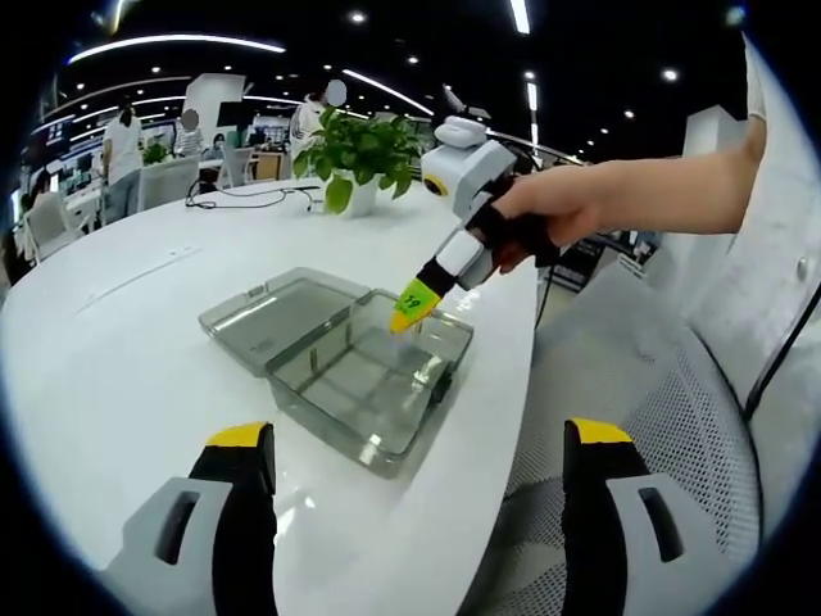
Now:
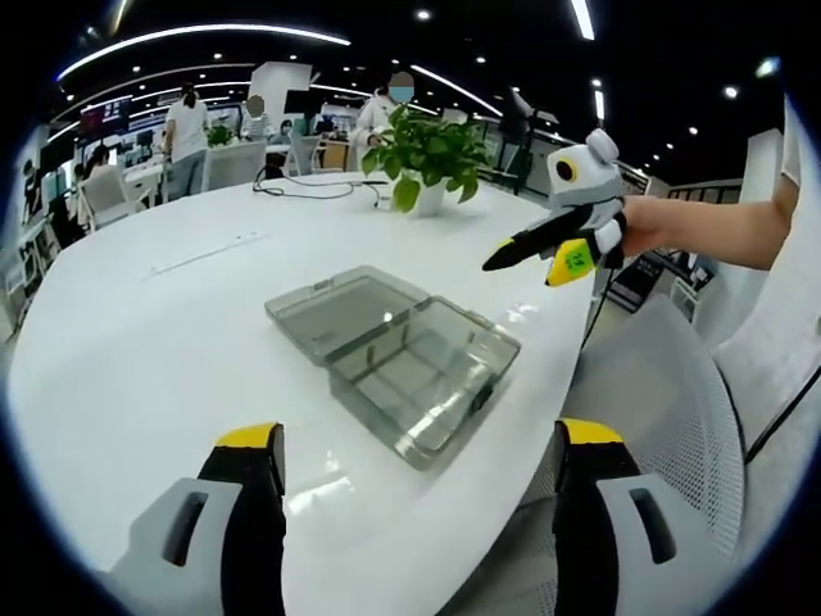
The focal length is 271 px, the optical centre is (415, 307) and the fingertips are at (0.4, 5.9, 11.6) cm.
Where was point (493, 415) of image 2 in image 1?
[455, 407]
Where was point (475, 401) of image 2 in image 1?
[433, 394]
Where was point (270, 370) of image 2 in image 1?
[210, 388]
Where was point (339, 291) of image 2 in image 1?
[275, 297]
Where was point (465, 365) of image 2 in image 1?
[417, 359]
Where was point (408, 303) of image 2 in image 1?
[348, 300]
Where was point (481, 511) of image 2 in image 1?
[465, 512]
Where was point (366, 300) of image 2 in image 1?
[304, 304]
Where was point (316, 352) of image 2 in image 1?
[255, 362]
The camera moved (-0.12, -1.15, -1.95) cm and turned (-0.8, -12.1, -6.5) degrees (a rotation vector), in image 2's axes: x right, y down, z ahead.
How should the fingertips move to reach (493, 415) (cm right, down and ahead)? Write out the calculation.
Same point in image 1: (455, 407)
Lens distortion: too large to triangulate
Estimated depth ≈ 24.7 cm
Right of the camera ≈ 7.7 cm
Down from the camera ≈ 10.7 cm
Offset = (right, down, depth) − fingertips = (7.7, 10.7, 24.7) − (0.4, 5.9, 11.6) = (7.3, 4.8, 13.1) cm
Would the fingertips close on that exact spot? no
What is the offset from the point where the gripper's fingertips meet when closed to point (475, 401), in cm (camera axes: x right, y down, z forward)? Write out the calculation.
Same point in image 1: (433, 394)
Lens distortion: small
With the camera's turn undone = (433, 394) rotated by (0.8, 12.1, 6.5) degrees = (482, 397)
Disparity in x = 482 − 475 = 7 px, too small to triangulate
Estimated depth ≈ 20.3 cm
Right of the camera ≈ 4.7 cm
Down from the camera ≈ 7.5 cm
Offset = (right, down, depth) − fingertips = (4.7, 7.5, 20.3) − (0.4, 5.9, 11.6) = (4.3, 1.6, 8.7) cm
Would the fingertips close on that exact spot? no
